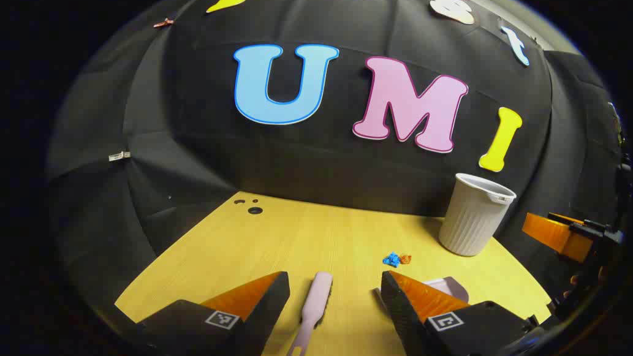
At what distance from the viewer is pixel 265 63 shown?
43.7 cm

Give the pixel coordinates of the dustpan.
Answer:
(447, 286)

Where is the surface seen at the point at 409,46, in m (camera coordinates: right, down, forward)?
(0.234, -0.408, 0.367)

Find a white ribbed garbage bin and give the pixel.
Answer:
[475,214]

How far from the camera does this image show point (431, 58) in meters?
0.372

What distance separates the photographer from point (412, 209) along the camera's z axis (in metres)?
0.605

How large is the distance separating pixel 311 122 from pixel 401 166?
298 millimetres

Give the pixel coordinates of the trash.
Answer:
[396, 260]

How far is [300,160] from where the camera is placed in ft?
1.895

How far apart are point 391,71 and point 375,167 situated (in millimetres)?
315

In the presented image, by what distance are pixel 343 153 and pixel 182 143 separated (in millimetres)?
582

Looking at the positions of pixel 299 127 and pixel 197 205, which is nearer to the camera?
pixel 299 127

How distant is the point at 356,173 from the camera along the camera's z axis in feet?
1.886

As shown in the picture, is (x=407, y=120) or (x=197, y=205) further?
(x=197, y=205)

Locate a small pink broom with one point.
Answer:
(313,312)

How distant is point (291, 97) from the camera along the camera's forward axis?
48.2 centimetres

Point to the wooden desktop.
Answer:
(309, 238)

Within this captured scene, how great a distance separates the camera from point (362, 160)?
55.2cm

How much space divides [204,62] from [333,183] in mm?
627

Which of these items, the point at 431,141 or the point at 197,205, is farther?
the point at 197,205

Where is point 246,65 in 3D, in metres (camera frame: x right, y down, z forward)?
(-0.205, -0.359, 0.444)

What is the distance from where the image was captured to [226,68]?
1.503 ft
